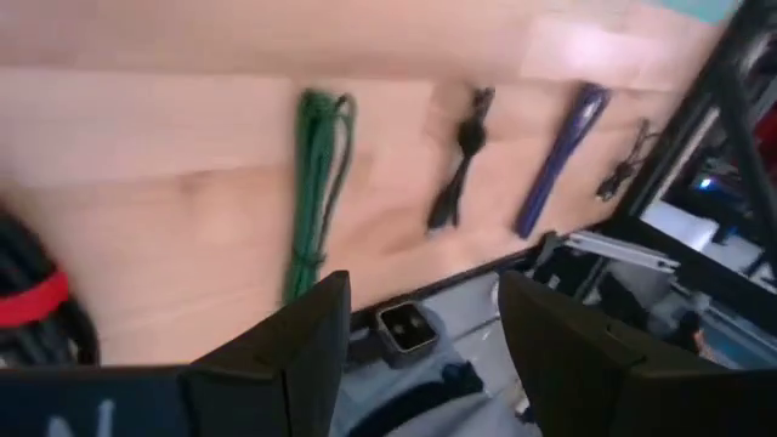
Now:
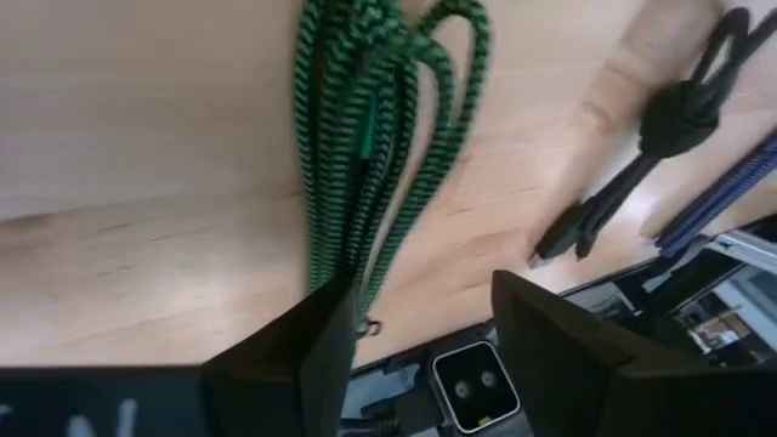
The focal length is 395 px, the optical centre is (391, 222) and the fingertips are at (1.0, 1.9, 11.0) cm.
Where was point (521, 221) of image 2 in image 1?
[411, 199]
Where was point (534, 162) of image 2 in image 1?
[408, 161]
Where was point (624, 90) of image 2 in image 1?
[442, 123]
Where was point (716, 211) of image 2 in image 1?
[540, 203]
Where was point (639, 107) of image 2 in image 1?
[454, 133]
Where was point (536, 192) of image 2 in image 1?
[414, 180]
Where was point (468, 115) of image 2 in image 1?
[350, 143]
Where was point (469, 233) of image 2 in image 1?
[380, 206]
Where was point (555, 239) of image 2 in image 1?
[435, 213]
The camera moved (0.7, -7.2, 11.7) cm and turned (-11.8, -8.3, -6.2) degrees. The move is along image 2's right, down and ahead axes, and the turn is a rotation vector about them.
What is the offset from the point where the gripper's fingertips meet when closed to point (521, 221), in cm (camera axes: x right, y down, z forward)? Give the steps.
Same point in image 1: (411, 199)
Lens distortion: small
Corrected for the turn = (411, 199) rotated by (11.8, 8.3, 6.2) degrees = (478, 120)
Parallax in y = 120 − 221 = -101 px
Pixels from centre = 120 − 222 = -102 px
Depth = (focal length × move down − pixels from centre × move ahead) ÷ parallax = (395 × (-7.2) − (-102) × 11.7) ÷ (-101) = (-2844 − (-1193.4)) ÷ (-101) = -1650.6 ÷ (-101) = 16.3 cm
Right of the camera = (x − centre x) × depth ÷ focal length = (521 − 391) × 16.3 ÷ 395 = 5.4 cm
Down from the camera = (y − centre y) × depth ÷ focal length = (221 − 222) × 16.3 ÷ 395 = 0.0 cm
From the fingertips = (right, down, depth) − fingertips = (5.4, 0.0, 16.3) − (1.0, 1.9, 11.0) = (4.4, -1.9, 5.3) cm
Between the fingers? no
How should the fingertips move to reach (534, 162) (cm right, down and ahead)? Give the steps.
Same point in image 1: (408, 161)
Lens distortion: small
Corrected for the turn = (408, 161) rotated by (11.8, 8.3, 6.2) degrees = (480, 77)
Parallax in y = 77 − 162 = -85 px
Pixels from centre = 77 − 222 = -145 px
Depth = (focal length × move down − pixels from centre × move ahead) ÷ parallax = (395 × (-7.2) − (-145) × 11.7) ÷ (-85) = (-2844 − (-1696.5)) ÷ (-85) = -1147.5 ÷ (-85) = 13.5 cm
Right of the camera = (x − centre x) × depth ÷ focal length = (534 − 391) × 13.5 ÷ 395 = 4.9 cm
Down from the camera = (y − centre y) × depth ÷ focal length = (162 − 222) × 13.5 ÷ 395 = -2.1 cm
From the fingertips = (right, down, depth) − fingertips = (4.9, -2.1, 13.5) − (1.0, 1.9, 11.0) = (3.9, -4.0, 2.5) cm
Between the fingers? no
